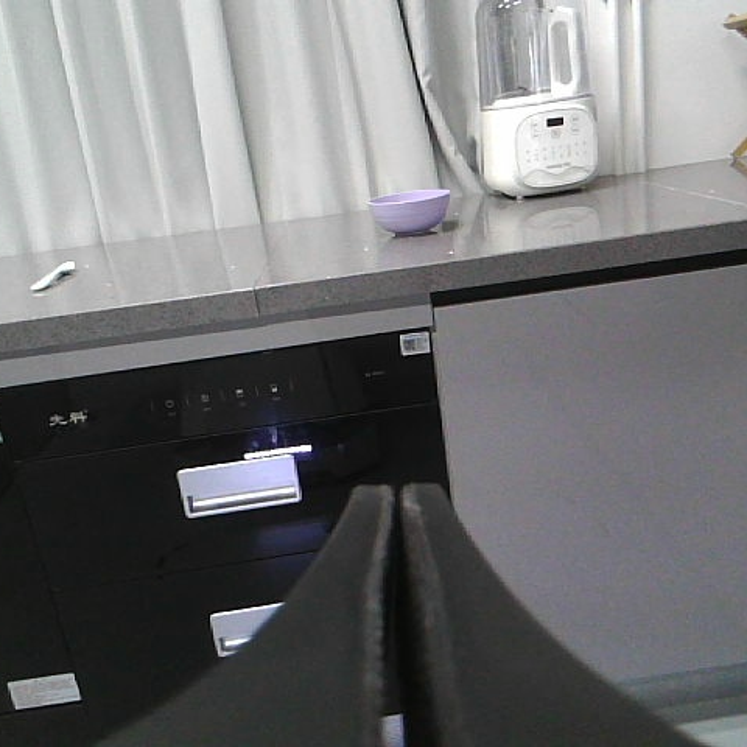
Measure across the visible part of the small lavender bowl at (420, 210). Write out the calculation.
Physical size: about 11.4 cm
Opposite edges: (374, 218), (447, 207)
Size in pixels = sqrt((447 - 374)^2 + (218 - 207)^2) = 74 px
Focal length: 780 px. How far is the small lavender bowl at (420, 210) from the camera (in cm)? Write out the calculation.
Distance from the camera = focal length * physical size / size in pixels = 780 * 11.4 / 74 = 120.2 cm
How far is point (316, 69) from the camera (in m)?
1.55
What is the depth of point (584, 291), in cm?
104.5
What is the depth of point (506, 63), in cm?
153.5
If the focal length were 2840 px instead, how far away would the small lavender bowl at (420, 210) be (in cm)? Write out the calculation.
Distance from the camera = focal length * physical size / size in pixels = 2840 * 11.4 / 74 = 437.5 cm
